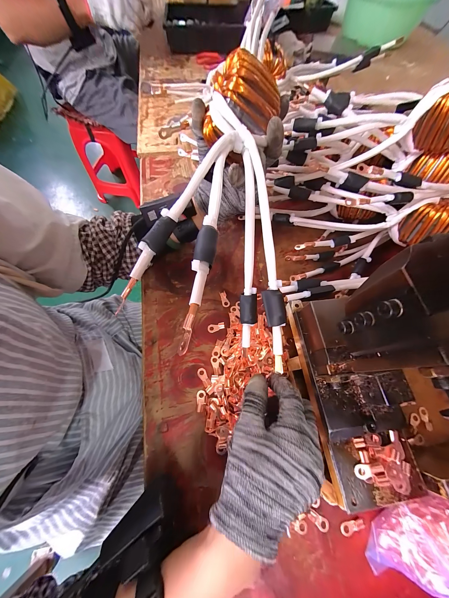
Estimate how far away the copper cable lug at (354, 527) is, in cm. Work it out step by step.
Opposite edges: (341, 532), (363, 521)
Actual span ≈ 2.8 cm
Apparent span = √((363 − 341)² + (532 − 521)²) = 25 px
Focal length ≈ 200 px
Depth = focal length × actual span / apparent span = 200 × 2.8 / 25 = 22.4 cm
